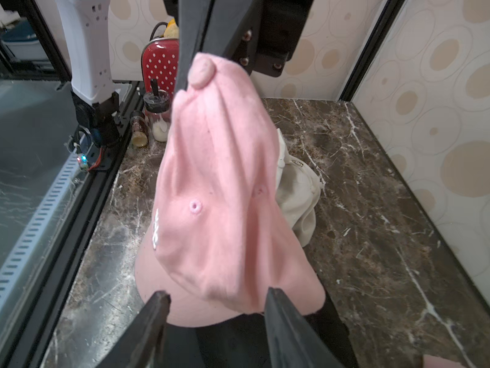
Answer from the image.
**Question:** Work out how the tool tip must move in its own frame to touch the pink cloth near x=219, y=249. Use cm. Digits only. Positive means right and up and forward.
**Answer:** 0.0, 1.2, 1.7

